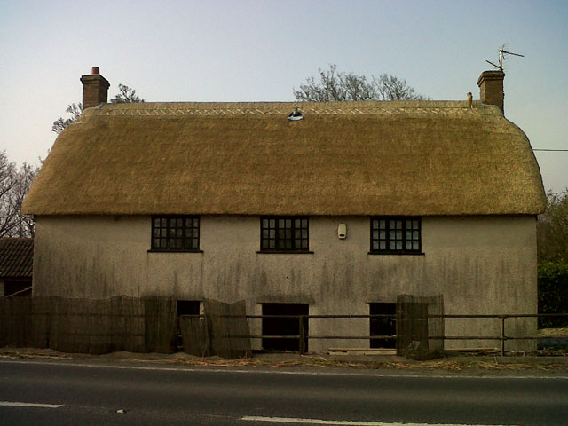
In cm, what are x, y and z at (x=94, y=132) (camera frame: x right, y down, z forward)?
(-700, -297, 2033)

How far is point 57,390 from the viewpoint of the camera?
10102 millimetres

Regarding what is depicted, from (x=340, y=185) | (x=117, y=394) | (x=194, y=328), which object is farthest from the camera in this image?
(x=340, y=185)

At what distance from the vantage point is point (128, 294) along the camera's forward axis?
693 inches

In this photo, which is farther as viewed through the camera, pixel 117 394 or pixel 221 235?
pixel 221 235

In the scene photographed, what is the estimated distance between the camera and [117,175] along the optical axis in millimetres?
18438

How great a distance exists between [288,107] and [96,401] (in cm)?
1423

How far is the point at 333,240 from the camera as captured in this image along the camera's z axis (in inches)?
672

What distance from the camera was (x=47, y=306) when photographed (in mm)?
15367

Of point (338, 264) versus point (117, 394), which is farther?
point (338, 264)

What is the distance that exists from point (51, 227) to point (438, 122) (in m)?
13.7

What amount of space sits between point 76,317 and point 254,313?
5.23 meters

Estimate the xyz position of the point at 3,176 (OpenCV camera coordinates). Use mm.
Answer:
(-26708, -3513, 52500)

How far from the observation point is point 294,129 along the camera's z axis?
1972cm

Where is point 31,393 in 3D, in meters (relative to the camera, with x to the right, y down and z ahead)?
(-4.50, 3.22, 9.82)

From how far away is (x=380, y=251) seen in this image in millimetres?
16984

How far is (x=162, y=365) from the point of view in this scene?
13.3 m

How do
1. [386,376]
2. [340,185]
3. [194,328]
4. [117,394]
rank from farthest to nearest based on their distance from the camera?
[340,185] > [194,328] > [386,376] > [117,394]

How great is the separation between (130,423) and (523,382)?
771cm

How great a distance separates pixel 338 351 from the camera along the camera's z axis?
1515 centimetres

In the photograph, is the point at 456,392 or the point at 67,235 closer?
the point at 456,392

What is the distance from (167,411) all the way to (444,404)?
4.52m

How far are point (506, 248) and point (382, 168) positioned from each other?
4477 millimetres
